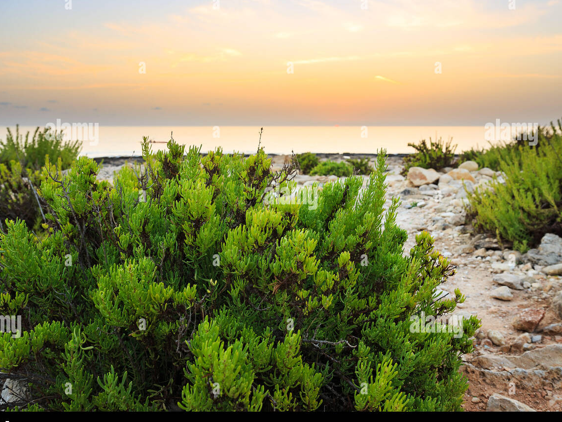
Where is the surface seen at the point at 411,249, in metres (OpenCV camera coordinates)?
(0.90, 0.26, 2.88)

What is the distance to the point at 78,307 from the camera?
2.35 meters

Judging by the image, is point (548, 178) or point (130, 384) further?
point (548, 178)

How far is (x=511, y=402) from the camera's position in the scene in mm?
2755

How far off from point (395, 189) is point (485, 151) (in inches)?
184

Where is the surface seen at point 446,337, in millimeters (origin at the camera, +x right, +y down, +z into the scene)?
(976, 745, 2445)

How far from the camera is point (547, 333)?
13.2 feet

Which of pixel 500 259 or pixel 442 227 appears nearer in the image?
pixel 500 259

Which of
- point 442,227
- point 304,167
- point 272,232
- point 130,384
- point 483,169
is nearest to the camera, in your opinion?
point 130,384

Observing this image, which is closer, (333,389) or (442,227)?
(333,389)

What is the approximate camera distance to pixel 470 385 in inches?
126

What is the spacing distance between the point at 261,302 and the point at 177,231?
2.06 ft

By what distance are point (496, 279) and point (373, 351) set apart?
3.66 meters

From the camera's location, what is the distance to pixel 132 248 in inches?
92.5

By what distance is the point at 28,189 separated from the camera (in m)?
6.61

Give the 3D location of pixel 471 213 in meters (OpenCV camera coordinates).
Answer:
(3.26, 0.05, 7.15)

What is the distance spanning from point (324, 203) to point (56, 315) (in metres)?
1.69

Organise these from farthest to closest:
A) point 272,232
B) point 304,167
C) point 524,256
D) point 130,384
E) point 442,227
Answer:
point 304,167 → point 442,227 → point 524,256 → point 272,232 → point 130,384

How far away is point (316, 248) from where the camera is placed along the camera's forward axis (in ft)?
8.03

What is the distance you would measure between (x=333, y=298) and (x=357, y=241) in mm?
350

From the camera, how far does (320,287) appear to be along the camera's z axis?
2121 mm

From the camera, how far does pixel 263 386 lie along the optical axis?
6.22ft

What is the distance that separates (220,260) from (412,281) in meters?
1.18
